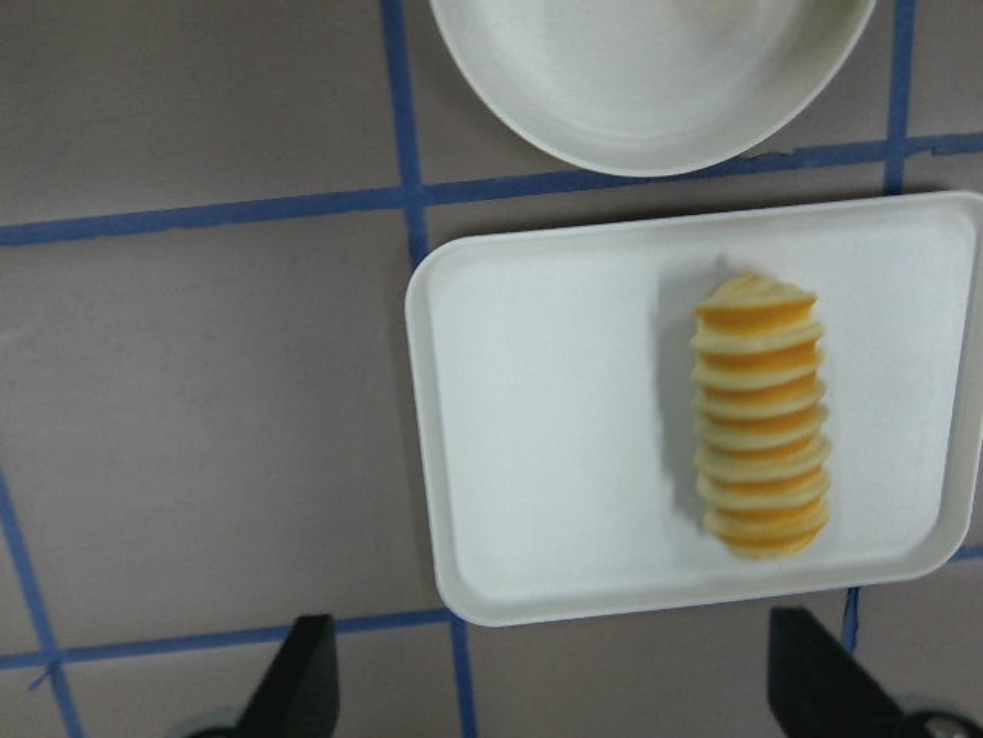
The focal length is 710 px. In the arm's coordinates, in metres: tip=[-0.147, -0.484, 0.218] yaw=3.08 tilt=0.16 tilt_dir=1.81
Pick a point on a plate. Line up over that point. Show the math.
Plate: pixel (633, 88)
Spot straight below the gripper: (496, 370)
Gap right in the image ≈ 0.067 m
Gap up in the image ≈ 0.135 m
Image right, in the arm's axes = (cos(yaw), sin(yaw)) = (cos(3.08), sin(3.08)) = (-0.998, 0.062)
Image up, in the arm's axes = (-sin(yaw), cos(yaw)) = (-0.062, -0.998)
Move = gap right · image right + gap up · image up = 0.067 · (-0.998, 0.062) + 0.135 · (-0.062, -0.998) = (-0.075, -0.131) m
New position = tip + move = (-0.147, -0.484) + (-0.075, -0.131) = (-0.222, -0.615) m
Distance to move = √((-0.075)² + (-0.131)²) = 0.151 m
Already lined up (within 0.02 m)? 0.151 ≥ 0.02, so no
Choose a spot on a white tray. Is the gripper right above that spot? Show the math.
White tray: pixel (550, 354)
Spot straight below the gripper: (496, 370)
Gap right in the image ≈ 0.029 m
Gap up in the image ≈ 0.008 m
Image right, in the arm's axes = (cos(yaw), sin(yaw)) = (cos(3.08), sin(3.08)) = (-0.998, 0.062)
Image up, in the arm's axes = (-sin(yaw), cos(yaw)) = (-0.062, -0.998)
Move = gap right · image right + gap up · image up = 0.029 · (-0.998, 0.062) + 0.008 · (-0.062, -0.998) = (-0.029, -0.006) m
New position = tip + move = (-0.147, -0.484) + (-0.029, -0.006) = (-0.176, -0.490) m
Distance to move = √((-0.029)² + (-0.006)²) = 0.030 m
Lined up (within 0.02 m)? 0.030 ≥ 0.02, so no
